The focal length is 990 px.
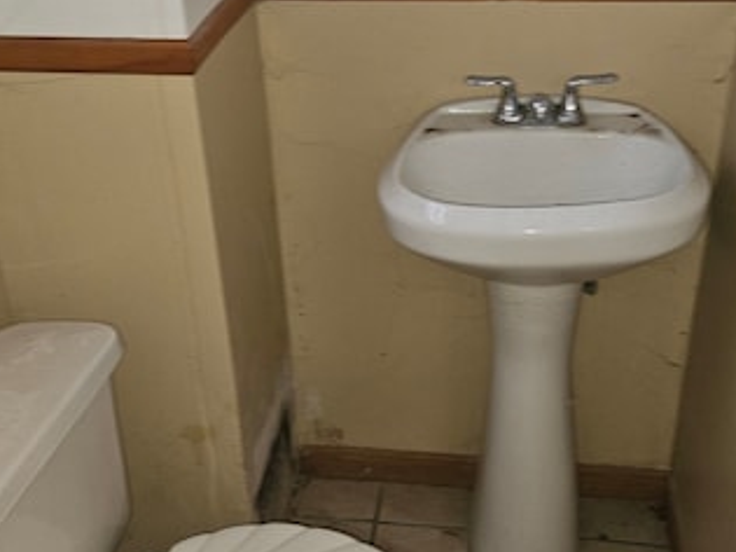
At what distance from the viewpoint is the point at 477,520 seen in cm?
183

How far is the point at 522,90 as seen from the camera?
1.65 metres

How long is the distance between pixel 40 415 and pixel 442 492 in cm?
104

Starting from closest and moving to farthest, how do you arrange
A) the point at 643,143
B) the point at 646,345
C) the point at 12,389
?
the point at 12,389
the point at 643,143
the point at 646,345

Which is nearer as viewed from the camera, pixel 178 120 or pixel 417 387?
pixel 178 120

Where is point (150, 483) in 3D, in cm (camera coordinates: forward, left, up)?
(168, 36, -35)

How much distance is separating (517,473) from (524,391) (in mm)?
165

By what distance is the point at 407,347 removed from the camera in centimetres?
193

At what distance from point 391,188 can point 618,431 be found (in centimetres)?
82

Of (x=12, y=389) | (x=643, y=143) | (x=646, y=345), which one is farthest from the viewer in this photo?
(x=646, y=345)

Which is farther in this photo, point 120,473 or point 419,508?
point 419,508

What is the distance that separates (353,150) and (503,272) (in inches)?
18.3

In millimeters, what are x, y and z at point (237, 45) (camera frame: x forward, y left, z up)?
(1536, 199, 353)

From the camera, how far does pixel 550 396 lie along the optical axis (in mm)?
1676

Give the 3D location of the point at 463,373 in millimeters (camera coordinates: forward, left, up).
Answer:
(1940, -189, -190)

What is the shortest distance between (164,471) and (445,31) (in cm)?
86

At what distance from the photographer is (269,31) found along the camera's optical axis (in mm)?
1659

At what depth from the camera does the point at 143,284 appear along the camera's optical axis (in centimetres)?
150

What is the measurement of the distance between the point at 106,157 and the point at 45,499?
0.48m

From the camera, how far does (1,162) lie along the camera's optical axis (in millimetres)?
1429

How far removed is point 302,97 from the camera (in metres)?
1.71

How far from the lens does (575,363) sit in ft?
6.22

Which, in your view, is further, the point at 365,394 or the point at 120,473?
the point at 365,394
